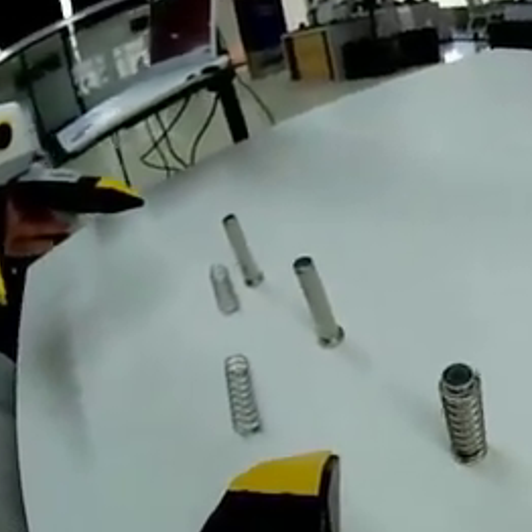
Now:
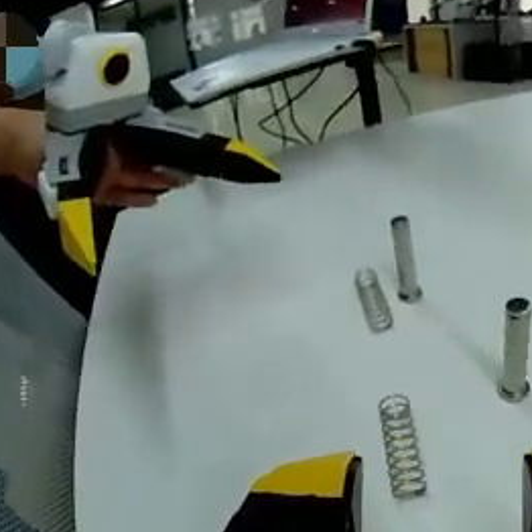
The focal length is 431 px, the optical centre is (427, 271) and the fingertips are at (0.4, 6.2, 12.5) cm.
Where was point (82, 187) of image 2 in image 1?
out of view
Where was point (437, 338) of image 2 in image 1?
[277, 312]
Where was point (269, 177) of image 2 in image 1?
[133, 204]
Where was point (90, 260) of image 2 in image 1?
[0, 293]
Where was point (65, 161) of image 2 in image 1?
out of view
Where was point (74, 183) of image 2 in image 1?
out of view
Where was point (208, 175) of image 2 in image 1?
[87, 212]
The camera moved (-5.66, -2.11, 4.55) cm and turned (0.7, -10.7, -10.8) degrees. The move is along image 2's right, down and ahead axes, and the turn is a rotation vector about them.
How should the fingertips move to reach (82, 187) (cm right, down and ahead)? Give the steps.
Same point in image 1: out of view, so can't triangulate
Depth ≈ 17.8 cm
Right of the camera ≈ -19.0 cm
Down from the camera ≈ -4.6 cm
Offset = (right, down, depth) - fingertips = (-19.0, -4.6, 17.8) - (0.4, 6.2, 12.5) = (-19.4, -10.8, 5.3) cm
Would the fingertips close on that exact spot? no
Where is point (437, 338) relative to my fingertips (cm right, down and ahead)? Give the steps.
Same point in image 1: (277, 312)
Lens distortion: too large to triangulate
Depth ≈ 25.3 cm
Right of the camera = (x - centre x) * depth / focal length = (437 - 427) * 25.3 / 431 = 0.6 cm
Down from the camera = (y - centre y) * depth / focal length = (338 - 271) * 25.3 / 431 = 3.9 cm
Offset = (right, down, depth) - fingertips = (0.6, 3.9, 25.3) - (0.4, 6.2, 12.5) = (0.2, -2.3, 12.8) cm
Would the fingertips close on that exact spot? no
